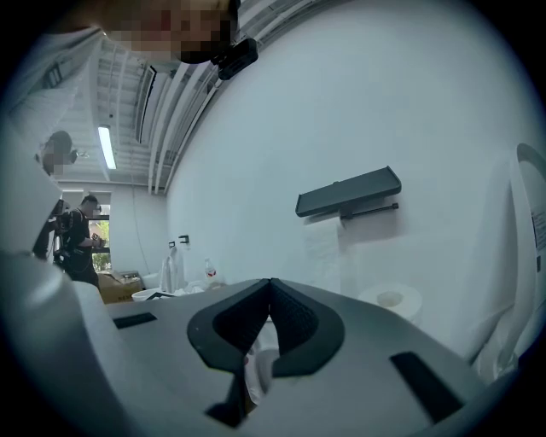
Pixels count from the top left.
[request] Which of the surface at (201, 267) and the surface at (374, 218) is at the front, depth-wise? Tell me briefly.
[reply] The closer one is the surface at (374, 218).
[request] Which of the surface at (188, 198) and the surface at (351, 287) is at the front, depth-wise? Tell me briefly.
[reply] The closer one is the surface at (351, 287).
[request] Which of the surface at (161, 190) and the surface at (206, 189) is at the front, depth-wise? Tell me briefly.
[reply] The closer one is the surface at (206, 189).
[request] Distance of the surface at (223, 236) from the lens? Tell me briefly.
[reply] Approximately 76.8 centimetres.
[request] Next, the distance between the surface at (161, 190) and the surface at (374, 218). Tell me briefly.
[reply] They're about 376.1 centimetres apart.
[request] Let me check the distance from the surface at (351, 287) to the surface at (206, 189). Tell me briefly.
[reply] Approximately 106.7 centimetres.
